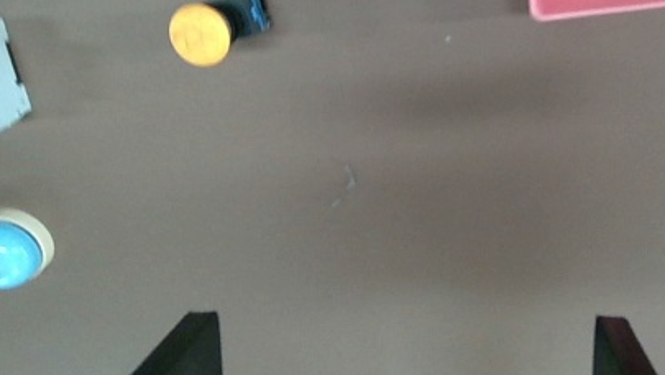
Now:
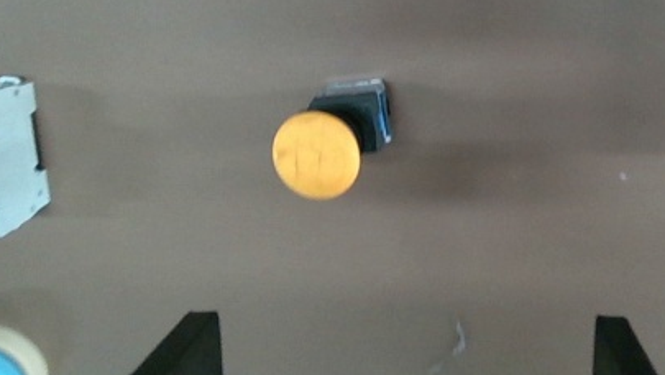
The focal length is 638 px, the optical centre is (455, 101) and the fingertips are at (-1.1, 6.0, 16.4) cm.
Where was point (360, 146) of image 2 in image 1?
[232, 28]
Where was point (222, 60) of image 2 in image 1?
out of view
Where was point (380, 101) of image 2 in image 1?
out of view
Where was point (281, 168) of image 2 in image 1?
[177, 47]
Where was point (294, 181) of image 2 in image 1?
[188, 55]
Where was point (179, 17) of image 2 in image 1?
out of view
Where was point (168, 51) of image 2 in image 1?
out of view
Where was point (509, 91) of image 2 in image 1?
out of view
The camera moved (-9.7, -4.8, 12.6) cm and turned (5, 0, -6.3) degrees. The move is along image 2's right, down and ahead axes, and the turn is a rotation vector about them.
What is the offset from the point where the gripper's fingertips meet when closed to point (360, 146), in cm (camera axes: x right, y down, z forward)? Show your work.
Same point in image 1: (232, 28)
Lens distortion: small
Corrected for the turn = (232, 28) rotated by (-5, 0, 6.3) degrees = (240, 60)
Shift in x = 240 − 360 = -120 px
Pixels from centre = 240 − 455 = -215 px
Depth = (focal length × move right − pixels from centre × move ahead) / shift = (638 × (-9.7) − (-215) × 12.6) / (-120) = (-6188.6 − (-2709)) / (-120) = -3479.6 / (-120) = 29.0 cm
Right of the camera = (x − centre x) × depth / focal length = (360 − 455) × 29.0 / 638 = -4.3 cm
Down from the camera = (y − centre y) × depth / focal length = (146 − 101) × 29.0 / 638 = 2.0 cm
Offset = (right, down, depth) − fingertips = (-4.3, 2.0, 29.0) − (-1.1, 6.0, 16.4) = (-3.2, -4.0, 12.6) cm
Between the fingers? no
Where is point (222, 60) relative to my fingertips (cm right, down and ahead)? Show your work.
Same point in image 1: out of view, so can't triangulate
Depth ≈ 34.3 cm
Right of the camera = (x − centre x) × depth / focal length = (222 − 455) × 34.3 / 638 = -12.5 cm
Down from the camera = (y − centre y) × depth / focal length = (60 − 101) × 34.3 / 638 = -2.2 cm
Offset = (right, down, depth) − fingertips = (-12.5, -2.2, 34.3) − (-1.1, 6.0, 16.4) = (-11.4, -8.2, 17.9) cm
Between the fingers? no
